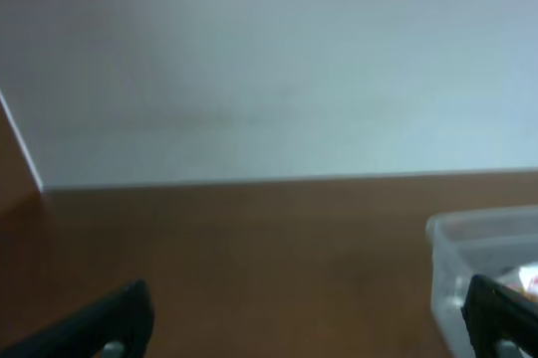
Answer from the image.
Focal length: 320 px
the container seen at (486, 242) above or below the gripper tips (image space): Above.
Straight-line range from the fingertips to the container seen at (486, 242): 0.281 m.
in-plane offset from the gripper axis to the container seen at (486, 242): Right 0.172 m and down 0.122 m.
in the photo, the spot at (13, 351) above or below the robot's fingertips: Below.
